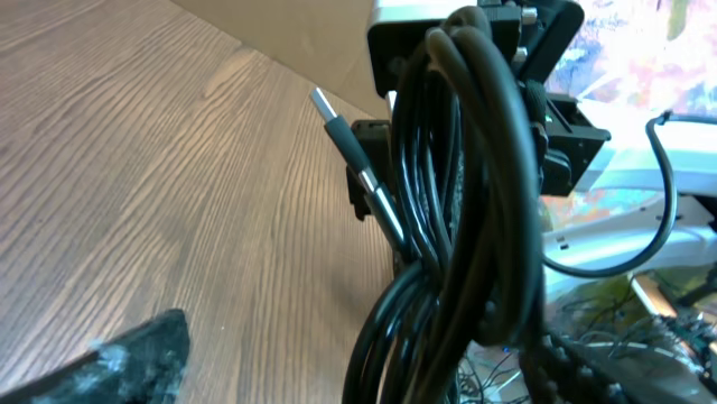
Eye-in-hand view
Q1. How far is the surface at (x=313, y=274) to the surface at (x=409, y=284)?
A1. about 36.6 centimeters

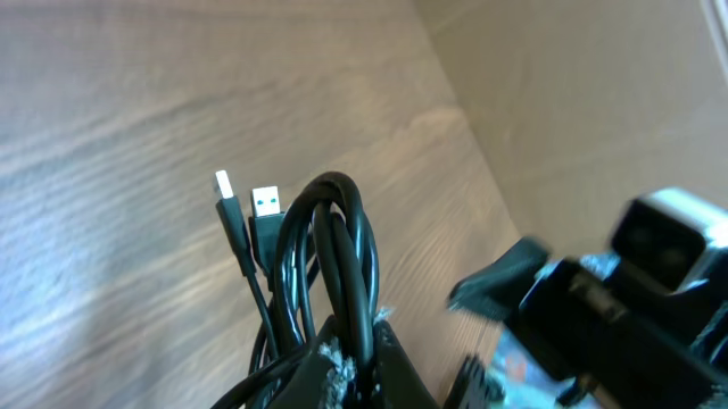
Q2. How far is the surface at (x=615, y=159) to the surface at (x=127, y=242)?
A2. about 79.7 centimeters

